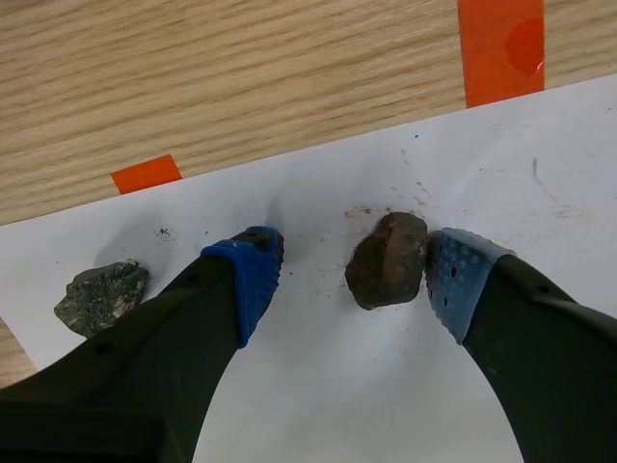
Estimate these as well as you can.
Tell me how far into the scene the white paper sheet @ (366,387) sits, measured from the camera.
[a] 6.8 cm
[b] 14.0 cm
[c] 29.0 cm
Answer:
[b]
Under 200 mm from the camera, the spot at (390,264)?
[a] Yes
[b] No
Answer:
[a]
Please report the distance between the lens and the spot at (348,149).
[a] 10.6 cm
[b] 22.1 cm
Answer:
[a]
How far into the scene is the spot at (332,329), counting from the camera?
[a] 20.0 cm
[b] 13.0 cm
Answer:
[b]
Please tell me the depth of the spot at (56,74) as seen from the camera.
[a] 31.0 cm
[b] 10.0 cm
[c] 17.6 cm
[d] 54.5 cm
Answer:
[b]
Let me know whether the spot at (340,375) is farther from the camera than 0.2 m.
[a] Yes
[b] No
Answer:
[b]
